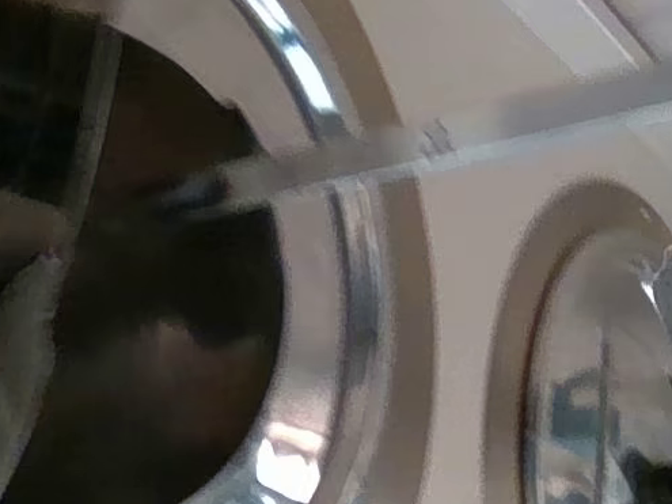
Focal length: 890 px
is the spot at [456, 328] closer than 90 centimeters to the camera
Yes.
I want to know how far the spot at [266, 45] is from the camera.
29.9 centimeters.
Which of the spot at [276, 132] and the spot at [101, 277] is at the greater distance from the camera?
The spot at [276, 132].
